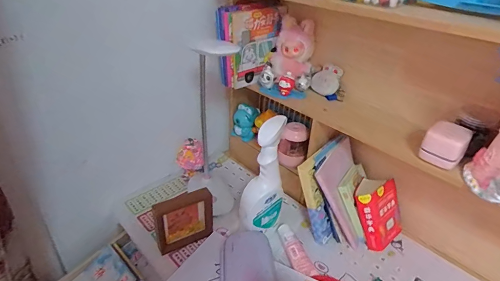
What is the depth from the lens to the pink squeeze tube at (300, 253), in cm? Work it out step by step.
Opposite edges: (281, 224), (311, 277)
Real span across the line of sight: about 12.7 cm
Apparent span = sqrt((311 - 281)^2 + (277 - 224)^2) = 61 px
Focal length: about 320 px
Distance = focal length * real span / apparent span = 320 * 12.7 / 61 = 66.6 cm
